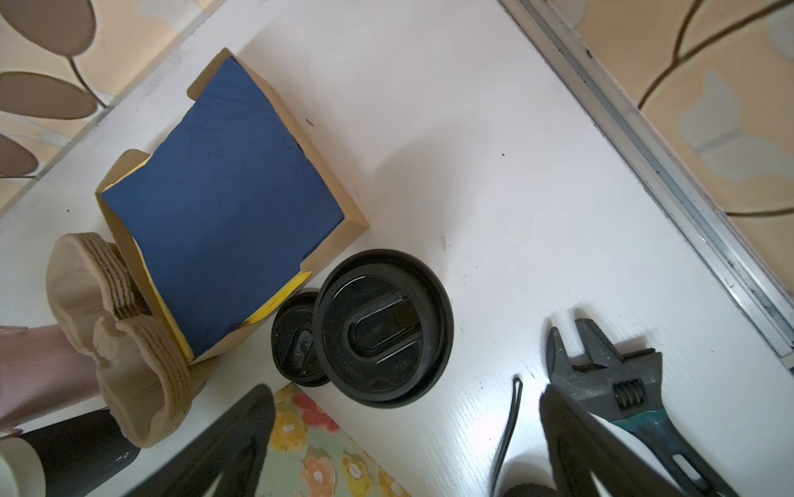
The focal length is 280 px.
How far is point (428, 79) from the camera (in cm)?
28.6
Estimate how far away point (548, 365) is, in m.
0.240
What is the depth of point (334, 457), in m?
0.249
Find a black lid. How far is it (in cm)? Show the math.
Pixel: (381, 309)
Opposite edges: (314, 320), (452, 335)
Span in pixels = sqrt((452 - 314)**2 + (335 - 320)**2) = 139 px
Actual span ~ 8.0 cm
Distance from the camera = focal length * actual span / span in pixels = 280 * 8.0 / 139 = 16.1 cm
